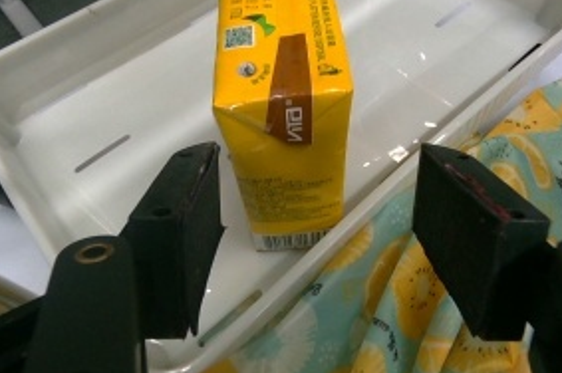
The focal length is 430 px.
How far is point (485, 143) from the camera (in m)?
0.202
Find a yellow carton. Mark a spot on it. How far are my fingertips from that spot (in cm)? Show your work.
Where the fingertips would meet: pixel (315, 181), depth ~ 11.4 cm
Yellow carton: pixel (282, 74), depth ~ 12.3 cm
Forward = object depth - fingertip depth = 12.3 - 11.4 = 0.9 cm
Right of the fingertips ~ -0.8 cm
Down from the fingertips ~ -3.0 cm
Total distance = sqrt(forward**2 + right**2 + down**2) = sqrt(0.9**2 + (-0.8)**2 + (-3.0)**2) = 3.2 cm
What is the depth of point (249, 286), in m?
0.200
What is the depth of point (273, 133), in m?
0.130
